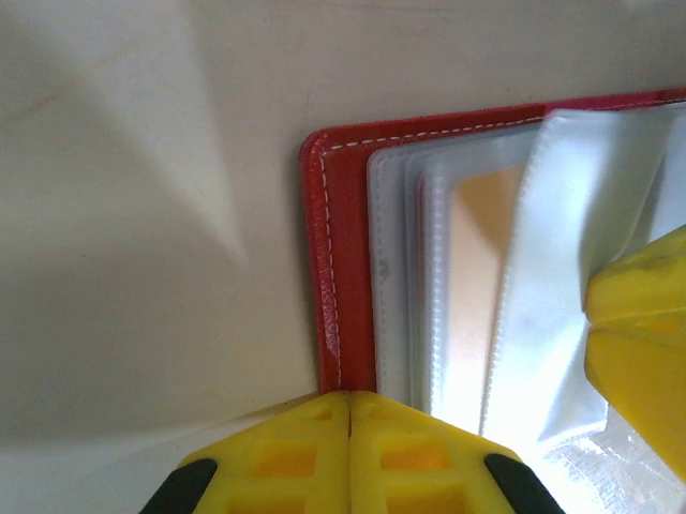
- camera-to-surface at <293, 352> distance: 85 mm
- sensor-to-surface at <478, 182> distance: 86 mm
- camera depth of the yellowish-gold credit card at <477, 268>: 93 mm
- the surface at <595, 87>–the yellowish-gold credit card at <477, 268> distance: 56 mm
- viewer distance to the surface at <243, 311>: 78 mm
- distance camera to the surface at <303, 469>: 70 mm
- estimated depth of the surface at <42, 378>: 65 mm
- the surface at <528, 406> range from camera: 119 mm
